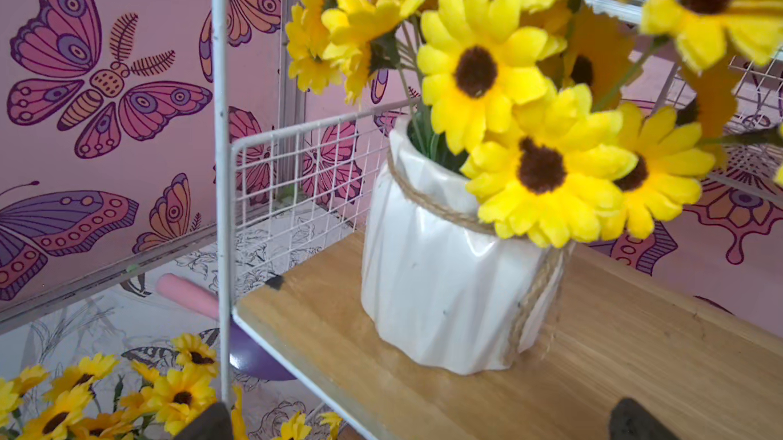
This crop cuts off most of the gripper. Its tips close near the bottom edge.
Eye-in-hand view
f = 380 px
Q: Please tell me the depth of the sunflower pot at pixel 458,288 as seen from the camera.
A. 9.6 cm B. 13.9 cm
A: B
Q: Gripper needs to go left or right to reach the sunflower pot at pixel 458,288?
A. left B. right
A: B
